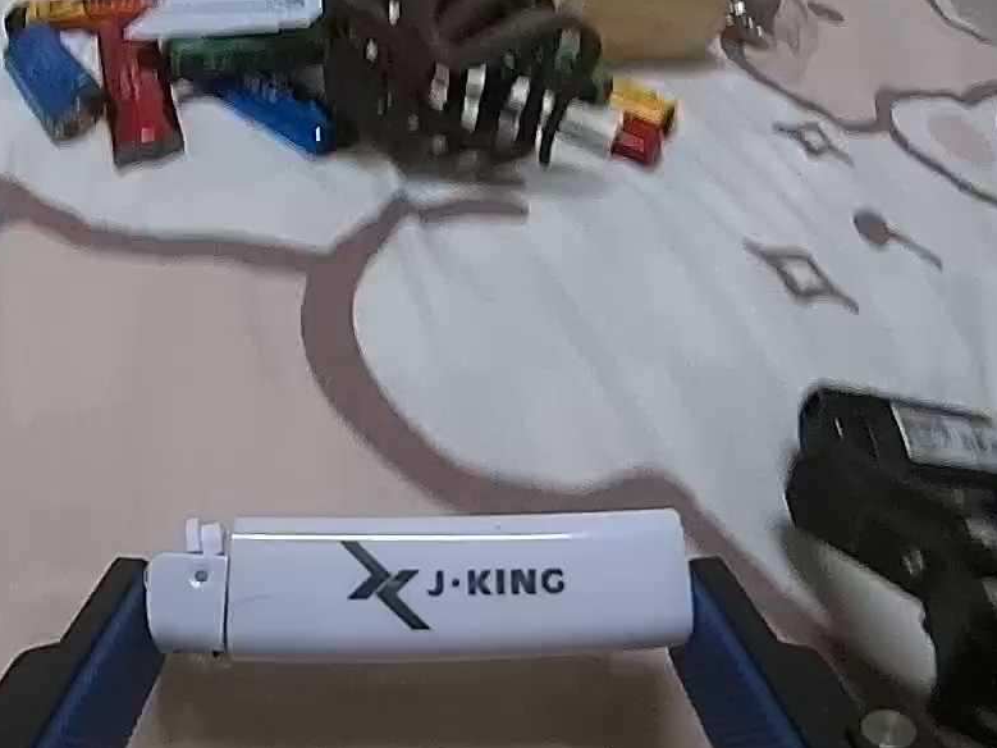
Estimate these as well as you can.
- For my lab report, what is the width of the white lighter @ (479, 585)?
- 1.9 cm
